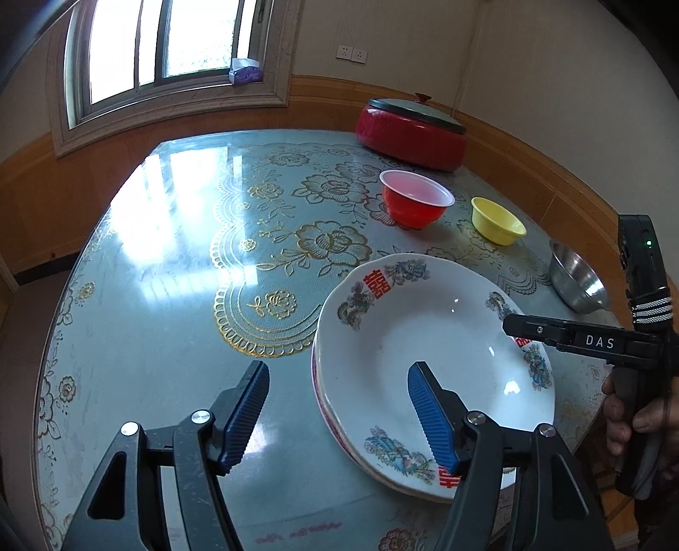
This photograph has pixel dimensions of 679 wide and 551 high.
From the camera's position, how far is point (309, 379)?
193mm

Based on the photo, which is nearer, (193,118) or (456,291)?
(456,291)

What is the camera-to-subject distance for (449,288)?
223 mm

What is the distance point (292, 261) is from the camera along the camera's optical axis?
0.911 ft

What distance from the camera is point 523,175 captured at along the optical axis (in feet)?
3.543

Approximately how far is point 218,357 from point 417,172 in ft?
1.963

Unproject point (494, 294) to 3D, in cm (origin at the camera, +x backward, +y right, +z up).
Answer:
(-21.8, 15.0, 0.1)

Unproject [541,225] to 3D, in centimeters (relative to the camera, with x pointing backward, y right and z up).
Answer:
(-105.8, 110.4, 38.4)

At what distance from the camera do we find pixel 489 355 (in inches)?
7.93

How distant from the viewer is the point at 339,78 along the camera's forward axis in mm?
1038

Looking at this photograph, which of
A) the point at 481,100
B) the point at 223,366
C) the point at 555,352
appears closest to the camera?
the point at 223,366

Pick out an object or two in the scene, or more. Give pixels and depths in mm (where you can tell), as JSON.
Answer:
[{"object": "dark lid", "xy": [417, 111], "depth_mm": 507}, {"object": "patterned table", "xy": [170, 297], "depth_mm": 218}, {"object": "red bowl", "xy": [416, 204], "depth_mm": 317}, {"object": "yellow bowl", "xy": [499, 221]}, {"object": "steel bowl", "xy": [575, 280]}]

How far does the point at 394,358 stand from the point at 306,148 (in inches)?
22.44

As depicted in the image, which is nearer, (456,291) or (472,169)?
(456,291)

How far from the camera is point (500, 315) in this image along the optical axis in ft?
0.685

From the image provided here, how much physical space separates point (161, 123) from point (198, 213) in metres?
1.171

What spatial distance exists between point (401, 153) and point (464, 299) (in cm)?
50.9

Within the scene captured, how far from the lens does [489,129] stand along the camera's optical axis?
3.864 ft
